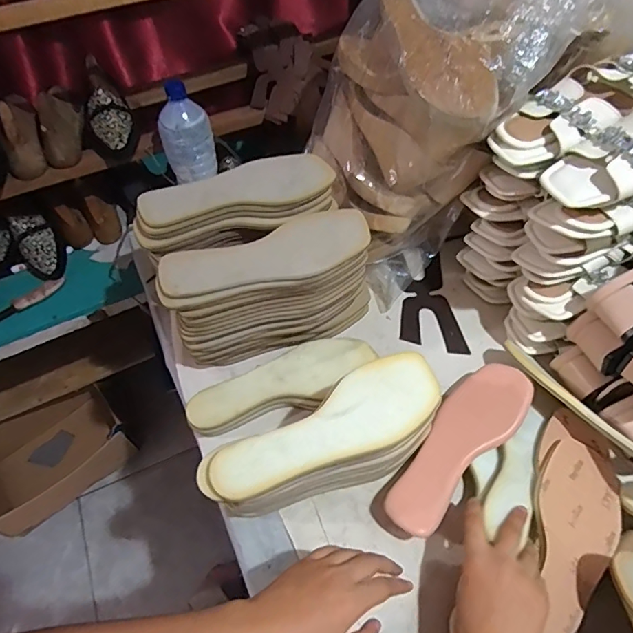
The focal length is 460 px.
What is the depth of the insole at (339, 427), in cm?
44.0
